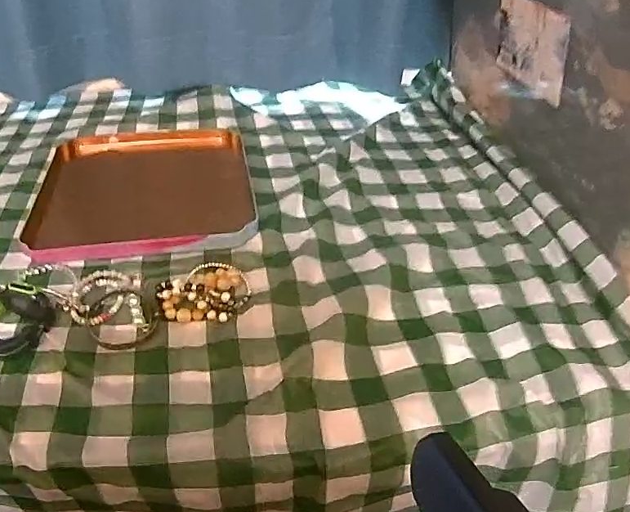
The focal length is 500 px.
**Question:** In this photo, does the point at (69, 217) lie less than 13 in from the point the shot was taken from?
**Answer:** no

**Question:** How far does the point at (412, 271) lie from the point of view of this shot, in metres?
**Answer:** 0.485 m

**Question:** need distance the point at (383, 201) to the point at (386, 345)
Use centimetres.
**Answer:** 21.5 cm

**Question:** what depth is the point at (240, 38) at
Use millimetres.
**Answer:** 711 mm

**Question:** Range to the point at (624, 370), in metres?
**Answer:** 0.404 m

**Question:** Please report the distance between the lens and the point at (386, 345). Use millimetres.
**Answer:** 416 mm

